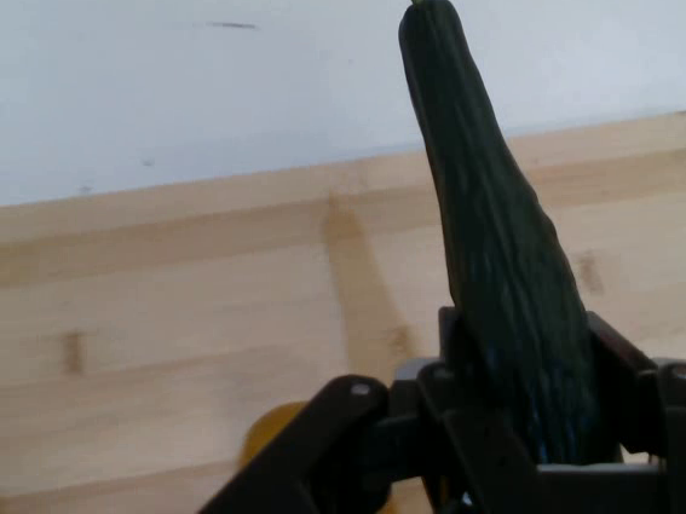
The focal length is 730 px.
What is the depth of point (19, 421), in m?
0.33
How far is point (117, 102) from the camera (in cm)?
41.2
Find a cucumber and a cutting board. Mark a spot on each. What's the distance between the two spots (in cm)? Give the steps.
Cucumber: pixel (512, 283), depth ≈ 16.1 cm
Cutting board: pixel (173, 311), depth ≈ 35.1 cm
Gap in the image plane ≈ 13.3 cm
Depth gap = 35.1 − 16.1 = 19.0 cm
Distance = √(gap in the image plane² + depth gap²) = √(13.3² + 19.0²) = 23.2 cm
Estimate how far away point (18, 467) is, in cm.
32.4
